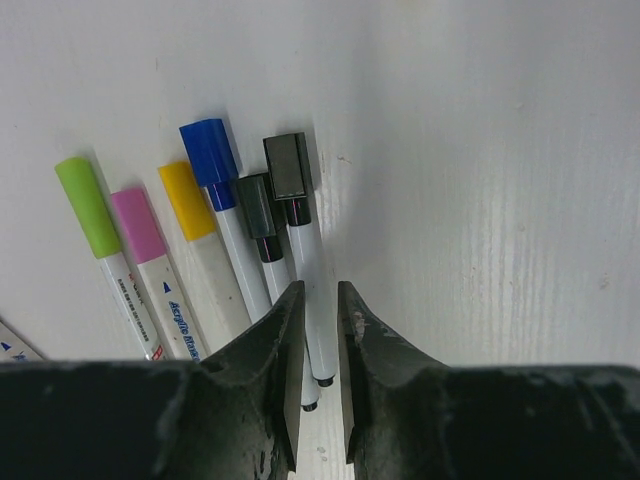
Prompt: How broad is the yellow cap at (183, 190)? No need to be exact. Tell me briefly.
Response: Roughly 1 cm.

Prompt: What is the length of the green cap at (74, 172) at its widest or tallest, whichever is longer? No need to be exact. Answer in a sentence.
Response: It's 4 cm long.

Prompt: What's the real length of the yellow cap at (183, 190), longest dimension? No need to be exact. Tell me briefly.
Response: Looks like 3 cm.

Prompt: In this image, is the green cap at (74, 172) narrower than 3 cm? Write 1 for yes and 0 for no.
Response: 1

Prompt: How long is the pink cap at (132, 207) physically? No need to be exact. Answer in a sentence.
Response: It comes to about 3 cm.

Prompt: What is the depth value of the yellow cap at (183, 190)? No need to be exact. Answer in a sentence.
Response: That's 15 cm.

